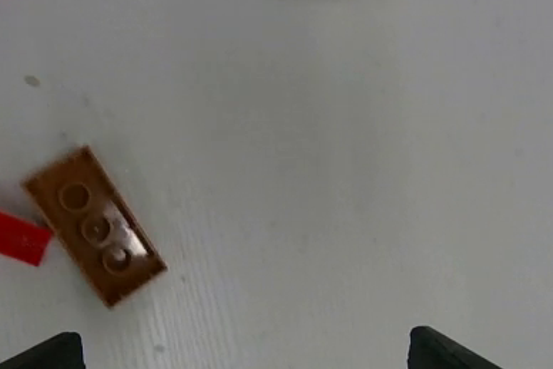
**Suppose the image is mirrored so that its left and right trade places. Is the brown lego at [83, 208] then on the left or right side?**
right

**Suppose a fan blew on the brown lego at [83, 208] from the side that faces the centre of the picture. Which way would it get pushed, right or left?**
left

